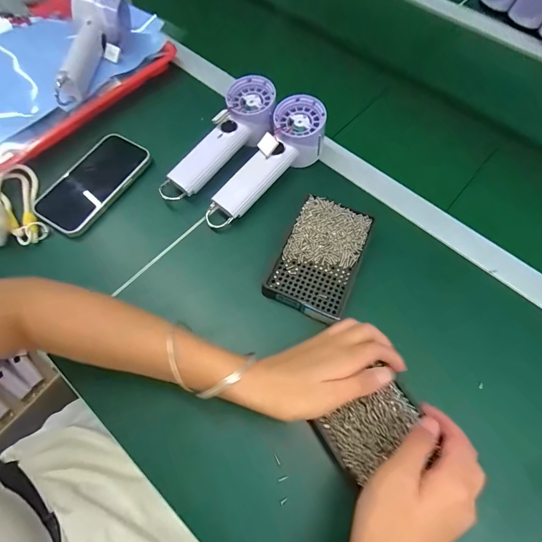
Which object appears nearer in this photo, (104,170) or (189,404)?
(189,404)

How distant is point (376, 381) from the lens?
0.268 meters

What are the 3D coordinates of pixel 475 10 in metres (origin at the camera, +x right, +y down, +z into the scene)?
(0.388, -0.494, 0.622)

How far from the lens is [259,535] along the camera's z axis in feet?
0.876

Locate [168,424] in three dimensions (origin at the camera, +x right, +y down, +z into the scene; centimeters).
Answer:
(-9.1, 13.6, 28.6)

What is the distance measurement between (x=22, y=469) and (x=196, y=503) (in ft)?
0.733

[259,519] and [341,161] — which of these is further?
[341,161]

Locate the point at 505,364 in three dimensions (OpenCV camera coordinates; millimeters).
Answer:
(279, 111, 388)

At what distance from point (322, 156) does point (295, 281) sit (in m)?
0.184

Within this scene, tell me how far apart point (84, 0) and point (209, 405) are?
19.44 inches

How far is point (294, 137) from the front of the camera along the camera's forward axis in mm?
384

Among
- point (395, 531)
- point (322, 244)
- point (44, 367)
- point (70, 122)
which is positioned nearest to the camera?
point (395, 531)

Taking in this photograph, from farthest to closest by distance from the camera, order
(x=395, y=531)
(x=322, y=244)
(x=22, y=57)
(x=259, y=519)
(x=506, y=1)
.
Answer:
(x=506, y=1) → (x=22, y=57) → (x=322, y=244) → (x=259, y=519) → (x=395, y=531)

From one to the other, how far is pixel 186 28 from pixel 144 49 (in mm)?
412

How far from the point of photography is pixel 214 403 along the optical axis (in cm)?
29.3

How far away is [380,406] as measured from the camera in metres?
0.298

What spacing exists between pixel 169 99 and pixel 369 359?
16.85 inches

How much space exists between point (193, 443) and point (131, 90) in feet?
1.470

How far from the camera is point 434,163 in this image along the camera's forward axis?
648 millimetres

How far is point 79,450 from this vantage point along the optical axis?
0.369 meters

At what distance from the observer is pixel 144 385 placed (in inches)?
11.41

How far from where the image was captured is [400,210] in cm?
42.1

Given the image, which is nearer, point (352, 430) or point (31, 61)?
point (352, 430)
